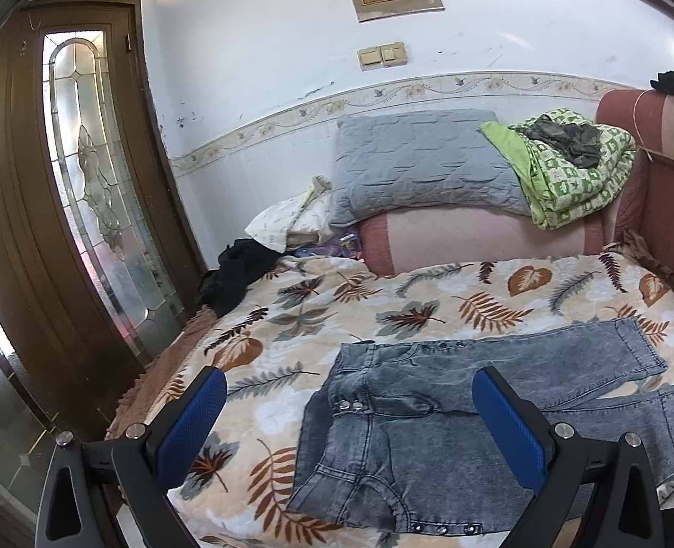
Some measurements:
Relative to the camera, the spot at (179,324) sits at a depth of 47.3 in.
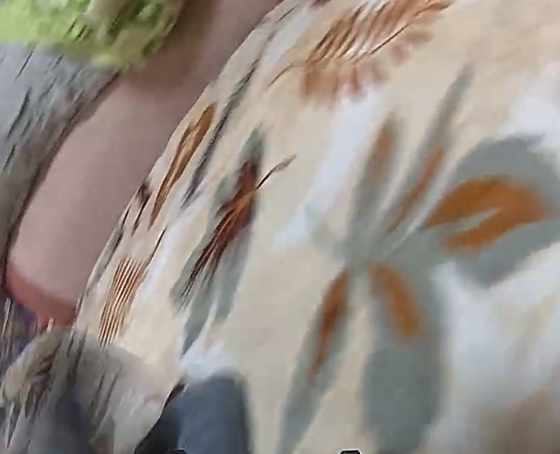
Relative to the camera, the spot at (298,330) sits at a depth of 8.0 in.
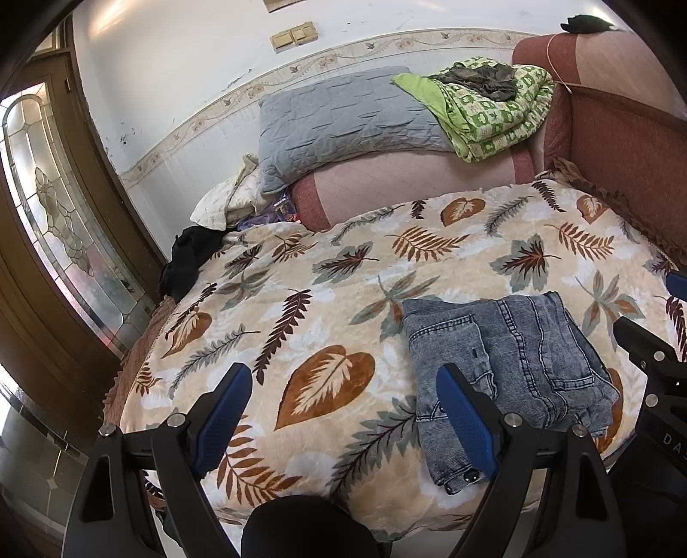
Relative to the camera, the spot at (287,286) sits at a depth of 23.0 in.
